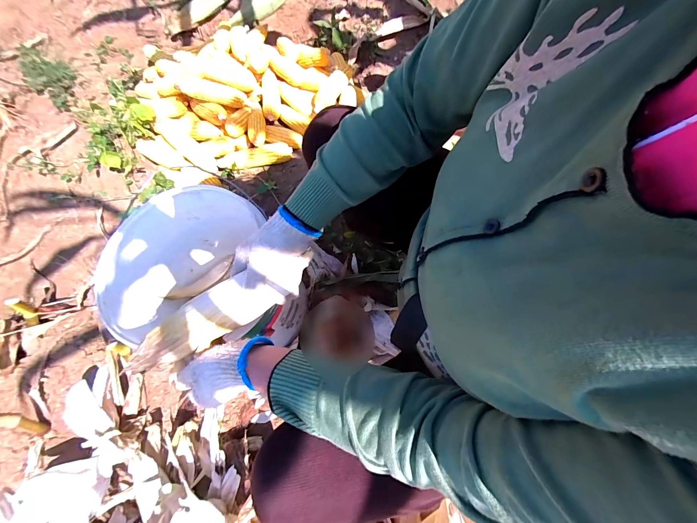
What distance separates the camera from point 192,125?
0.898 meters

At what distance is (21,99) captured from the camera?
1.095 metres

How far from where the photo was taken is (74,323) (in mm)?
852

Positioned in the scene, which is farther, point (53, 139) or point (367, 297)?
point (53, 139)

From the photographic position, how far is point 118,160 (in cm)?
88.5

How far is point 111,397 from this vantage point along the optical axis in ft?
2.349

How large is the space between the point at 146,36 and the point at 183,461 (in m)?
1.570

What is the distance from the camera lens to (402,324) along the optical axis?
350 millimetres

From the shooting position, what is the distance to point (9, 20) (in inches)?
50.75

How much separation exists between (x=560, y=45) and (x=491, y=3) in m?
0.082

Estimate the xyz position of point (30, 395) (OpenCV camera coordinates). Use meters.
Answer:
(-0.784, 0.331, 0.736)

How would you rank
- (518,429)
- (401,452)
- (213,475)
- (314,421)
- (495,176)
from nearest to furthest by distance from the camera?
(518,429), (495,176), (401,452), (314,421), (213,475)

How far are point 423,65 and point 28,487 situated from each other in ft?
3.408

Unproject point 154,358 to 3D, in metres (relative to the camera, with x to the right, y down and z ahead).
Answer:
(-0.238, 0.119, 0.367)

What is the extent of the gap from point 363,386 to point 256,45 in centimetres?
117.3

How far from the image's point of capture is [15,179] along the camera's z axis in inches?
39.86

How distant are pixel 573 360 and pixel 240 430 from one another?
0.727m

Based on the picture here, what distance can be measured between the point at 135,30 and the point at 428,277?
167.6cm

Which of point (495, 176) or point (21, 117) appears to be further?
point (21, 117)

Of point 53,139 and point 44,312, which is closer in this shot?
point 44,312

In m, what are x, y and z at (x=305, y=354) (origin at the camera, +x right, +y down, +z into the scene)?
(-0.106, 0.232, 0.746)

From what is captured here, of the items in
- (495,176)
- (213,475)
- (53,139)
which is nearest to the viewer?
(495,176)

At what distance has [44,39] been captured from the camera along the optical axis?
1.261m
